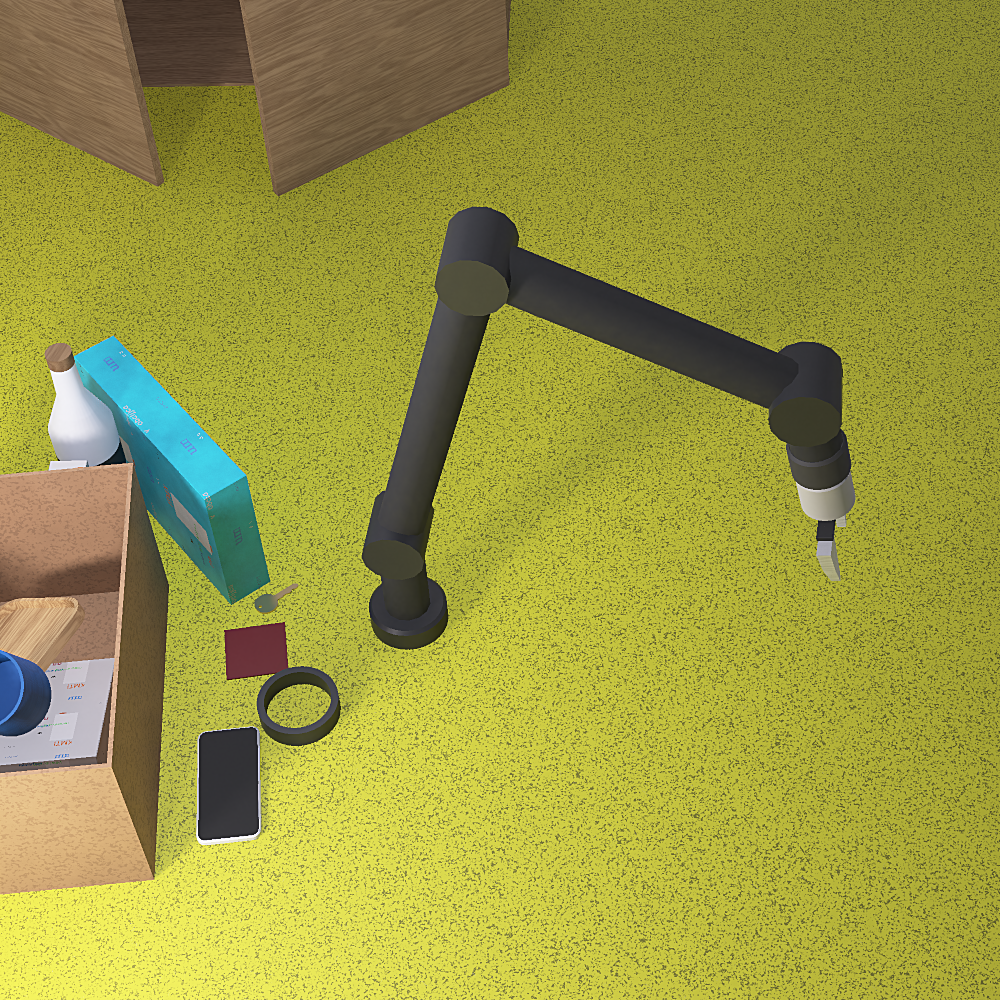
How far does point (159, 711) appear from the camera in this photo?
6.667 feet

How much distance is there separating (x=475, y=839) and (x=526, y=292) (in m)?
0.61

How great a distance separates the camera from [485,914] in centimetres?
186.7

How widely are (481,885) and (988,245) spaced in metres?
1.20

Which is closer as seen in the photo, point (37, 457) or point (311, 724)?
point (311, 724)

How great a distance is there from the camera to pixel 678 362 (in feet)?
5.59

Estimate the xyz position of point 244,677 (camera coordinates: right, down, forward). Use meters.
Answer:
(-0.294, 0.204, 2.078)

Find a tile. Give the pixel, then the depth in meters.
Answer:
(255, 651), 2.100 meters

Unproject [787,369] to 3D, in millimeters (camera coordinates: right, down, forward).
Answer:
(274, -124, 1718)

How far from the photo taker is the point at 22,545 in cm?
209.0

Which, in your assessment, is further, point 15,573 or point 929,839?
point 15,573

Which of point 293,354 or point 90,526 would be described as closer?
point 90,526

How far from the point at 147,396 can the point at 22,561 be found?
0.795 feet

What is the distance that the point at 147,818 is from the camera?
6.247 feet

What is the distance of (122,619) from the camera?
186.7cm

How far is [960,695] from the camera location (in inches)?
79.49

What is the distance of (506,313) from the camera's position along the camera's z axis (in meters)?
2.46

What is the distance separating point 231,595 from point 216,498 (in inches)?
6.58
